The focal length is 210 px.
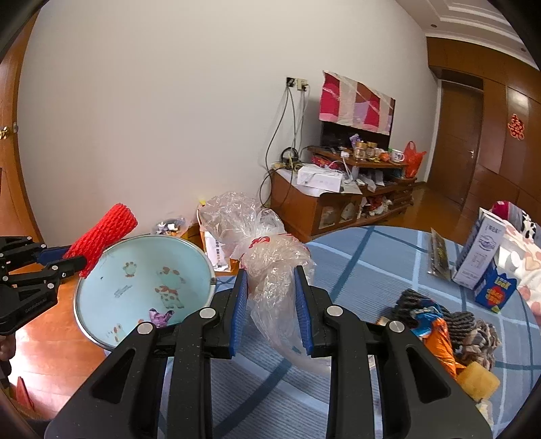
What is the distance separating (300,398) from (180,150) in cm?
125.9

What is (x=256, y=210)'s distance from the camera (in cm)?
15.8

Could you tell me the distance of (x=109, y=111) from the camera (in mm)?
778

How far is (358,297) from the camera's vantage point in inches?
9.04

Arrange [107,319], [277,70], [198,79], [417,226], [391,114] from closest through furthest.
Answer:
[107,319]
[198,79]
[277,70]
[391,114]
[417,226]

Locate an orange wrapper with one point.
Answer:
[439,341]

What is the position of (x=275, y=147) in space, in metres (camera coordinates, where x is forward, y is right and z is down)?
(1.395, 0.050, -0.520)

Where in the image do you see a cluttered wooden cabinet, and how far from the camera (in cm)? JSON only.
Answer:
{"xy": [304, 209], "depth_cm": 123.6}

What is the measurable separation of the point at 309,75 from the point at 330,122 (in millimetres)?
409

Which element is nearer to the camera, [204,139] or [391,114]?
[204,139]

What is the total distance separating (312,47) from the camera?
3.693 ft

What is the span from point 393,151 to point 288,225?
1.096m

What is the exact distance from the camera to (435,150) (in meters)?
2.720

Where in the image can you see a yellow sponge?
(478, 380)

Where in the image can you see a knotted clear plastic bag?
(266, 250)

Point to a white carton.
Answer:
(479, 250)

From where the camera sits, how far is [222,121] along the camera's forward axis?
1151 mm

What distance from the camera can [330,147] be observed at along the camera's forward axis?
4.725 ft

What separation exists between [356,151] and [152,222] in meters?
1.411

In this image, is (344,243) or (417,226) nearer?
(344,243)

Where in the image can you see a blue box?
(495, 288)

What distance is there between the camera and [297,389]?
0.432 ft

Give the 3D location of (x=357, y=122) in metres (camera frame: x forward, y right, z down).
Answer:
(1.379, 0.698, -0.772)
